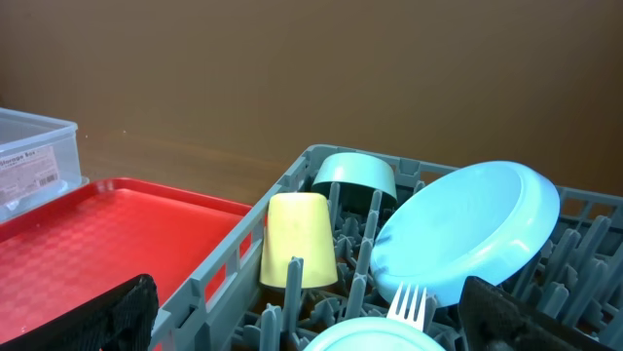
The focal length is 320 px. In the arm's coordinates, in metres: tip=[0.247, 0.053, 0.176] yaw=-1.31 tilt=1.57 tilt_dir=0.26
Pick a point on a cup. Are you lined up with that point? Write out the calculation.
Cup: pixel (299, 235)
Spot straight below the gripper: below the image
Gap right in the image ~ -0.001 m
Gap up in the image ~ 0.167 m
Image right, in the arm's axes = (cos(yaw), sin(yaw)) = (cos(-1.31), sin(-1.31)) = (0.258, -0.966)
Image up, in the arm's axes = (-sin(yaw), cos(yaw)) = (0.966, 0.258)
Move = gap right * image right + gap up * image up = -0.001 * (0.258, -0.966) + 0.167 * (0.966, 0.258) = (0.161, 0.044) m
New position = tip + move = (0.247, 0.053) + (0.161, 0.044) = (0.408, 0.097) m
Distance to move = sqrt(0.161**2 + 0.044**2) = 0.167 m
Lined up (within 0.02 m)? 0.167 >= 0.02, so no
